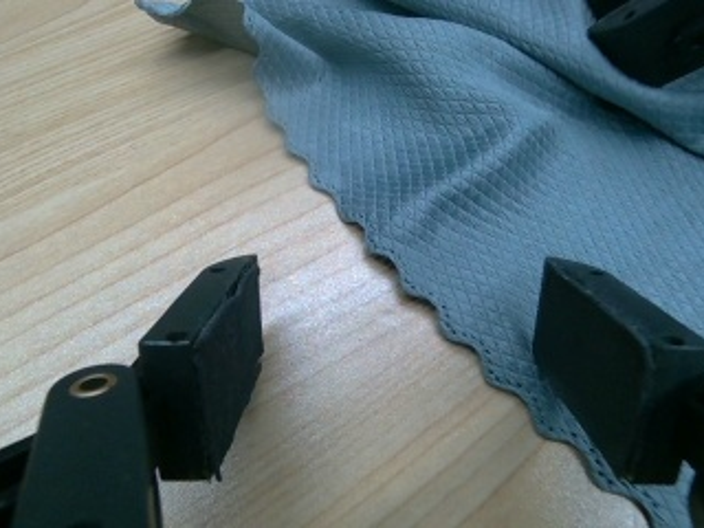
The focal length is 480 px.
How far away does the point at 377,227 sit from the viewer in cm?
12.2

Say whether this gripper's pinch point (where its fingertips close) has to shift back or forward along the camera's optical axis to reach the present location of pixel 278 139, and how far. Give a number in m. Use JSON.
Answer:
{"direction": "forward", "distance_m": 0.026}

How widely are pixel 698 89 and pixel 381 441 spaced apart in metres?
0.133

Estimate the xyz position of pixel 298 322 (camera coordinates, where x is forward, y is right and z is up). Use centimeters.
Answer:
(11.0, -1.2, -1.3)

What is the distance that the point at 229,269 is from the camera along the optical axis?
8.6cm

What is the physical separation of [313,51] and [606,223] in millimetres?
98

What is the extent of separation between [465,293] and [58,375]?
0.093 m

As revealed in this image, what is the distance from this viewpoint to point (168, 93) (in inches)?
5.87

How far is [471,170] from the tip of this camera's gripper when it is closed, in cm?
4.0

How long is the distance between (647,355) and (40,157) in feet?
0.503

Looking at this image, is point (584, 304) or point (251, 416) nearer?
point (584, 304)

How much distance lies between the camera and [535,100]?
0.462 feet

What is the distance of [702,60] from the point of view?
0.430ft

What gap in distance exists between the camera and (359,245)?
121 millimetres

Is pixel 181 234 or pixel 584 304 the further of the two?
pixel 181 234

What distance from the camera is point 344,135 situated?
136mm

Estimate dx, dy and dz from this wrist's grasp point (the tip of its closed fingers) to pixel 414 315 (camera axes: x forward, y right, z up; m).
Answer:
(-0.002, 0.005, -0.004)

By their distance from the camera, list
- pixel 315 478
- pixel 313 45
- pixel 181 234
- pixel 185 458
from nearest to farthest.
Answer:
pixel 185 458, pixel 315 478, pixel 181 234, pixel 313 45

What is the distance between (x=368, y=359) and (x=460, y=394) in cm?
2.1

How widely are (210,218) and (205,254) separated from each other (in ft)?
0.036

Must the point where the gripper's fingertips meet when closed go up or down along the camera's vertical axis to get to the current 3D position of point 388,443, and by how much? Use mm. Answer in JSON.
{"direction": "down", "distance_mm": 29}

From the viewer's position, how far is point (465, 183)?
4.85 inches

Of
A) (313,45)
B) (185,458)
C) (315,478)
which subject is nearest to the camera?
(185,458)

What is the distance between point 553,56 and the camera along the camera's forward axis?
138 mm

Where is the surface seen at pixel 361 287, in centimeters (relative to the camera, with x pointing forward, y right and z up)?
(11.5, 0.2, -0.6)

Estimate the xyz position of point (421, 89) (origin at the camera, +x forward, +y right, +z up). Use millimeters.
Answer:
(134, 19, 49)

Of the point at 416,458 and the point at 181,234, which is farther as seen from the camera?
the point at 181,234
